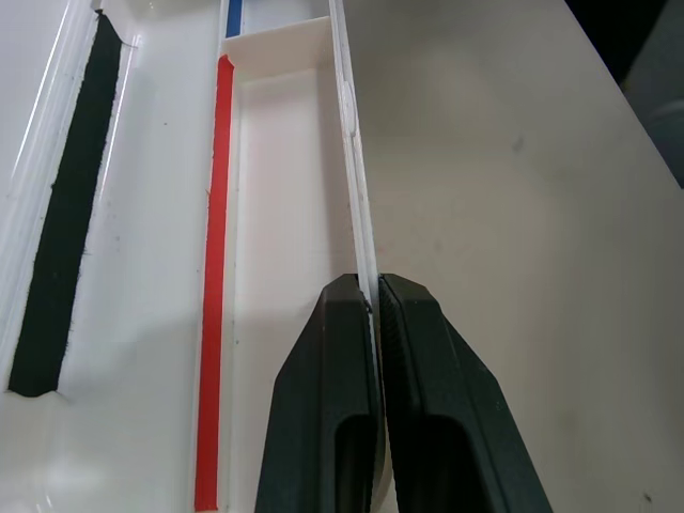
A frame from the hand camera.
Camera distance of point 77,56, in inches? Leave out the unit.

5.4

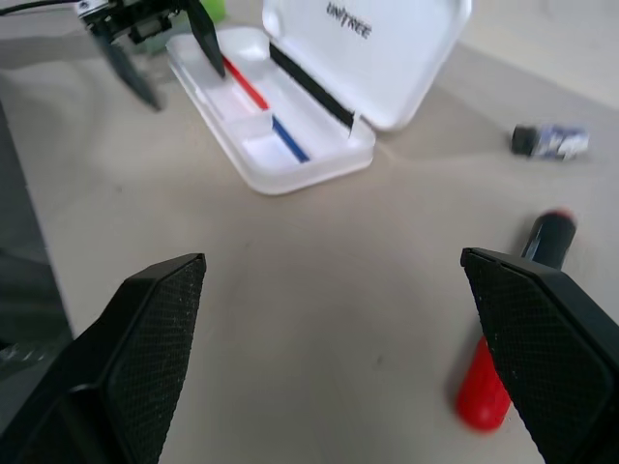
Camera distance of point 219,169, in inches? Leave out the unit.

9.5

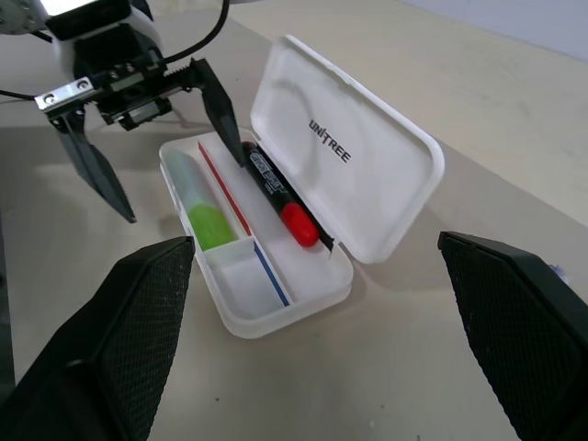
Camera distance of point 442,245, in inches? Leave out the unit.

4.1

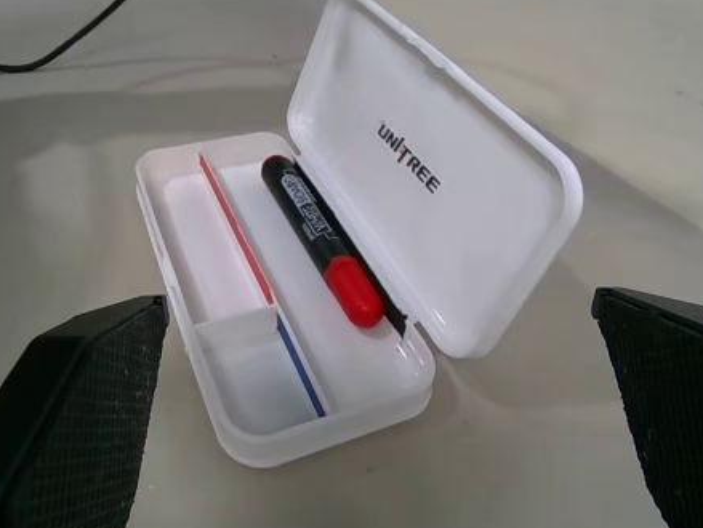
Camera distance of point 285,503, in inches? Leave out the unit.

8.4

